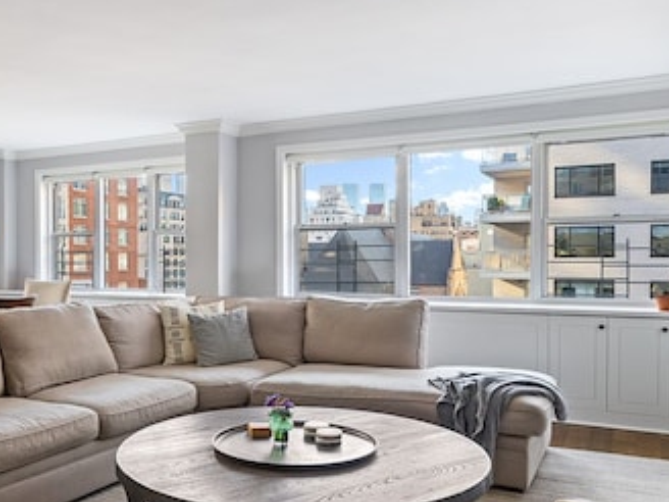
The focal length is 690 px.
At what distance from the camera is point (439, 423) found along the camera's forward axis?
3.67m

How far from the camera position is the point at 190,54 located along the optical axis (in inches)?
161

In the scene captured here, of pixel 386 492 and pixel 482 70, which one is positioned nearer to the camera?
pixel 386 492

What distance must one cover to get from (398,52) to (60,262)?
16.5 ft

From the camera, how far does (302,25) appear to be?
3685mm

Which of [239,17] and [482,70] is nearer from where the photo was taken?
[239,17]

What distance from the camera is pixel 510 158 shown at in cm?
572

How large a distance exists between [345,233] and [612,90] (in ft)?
7.66

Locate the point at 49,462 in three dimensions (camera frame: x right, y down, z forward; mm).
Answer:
(-1293, 963, 2960)

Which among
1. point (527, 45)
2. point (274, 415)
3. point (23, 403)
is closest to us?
point (274, 415)

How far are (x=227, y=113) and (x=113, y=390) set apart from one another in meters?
3.01

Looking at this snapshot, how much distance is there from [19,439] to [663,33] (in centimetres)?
397

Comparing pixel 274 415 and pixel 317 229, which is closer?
pixel 274 415

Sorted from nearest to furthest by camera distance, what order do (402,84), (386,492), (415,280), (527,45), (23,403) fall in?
(386,492) < (23,403) < (527,45) < (402,84) < (415,280)

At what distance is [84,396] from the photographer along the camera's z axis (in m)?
3.39

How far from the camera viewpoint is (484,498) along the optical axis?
11.2ft

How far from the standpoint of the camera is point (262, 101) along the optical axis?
543 centimetres

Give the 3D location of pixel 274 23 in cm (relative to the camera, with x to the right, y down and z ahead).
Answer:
(-33, -120, 362)

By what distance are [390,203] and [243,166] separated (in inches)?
56.2

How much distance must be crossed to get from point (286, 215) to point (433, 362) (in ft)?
6.22

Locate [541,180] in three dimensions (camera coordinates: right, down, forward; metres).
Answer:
(1.56, -0.54, 5.58)

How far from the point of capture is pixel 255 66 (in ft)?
14.5

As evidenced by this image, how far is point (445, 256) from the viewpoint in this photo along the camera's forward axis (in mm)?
5918
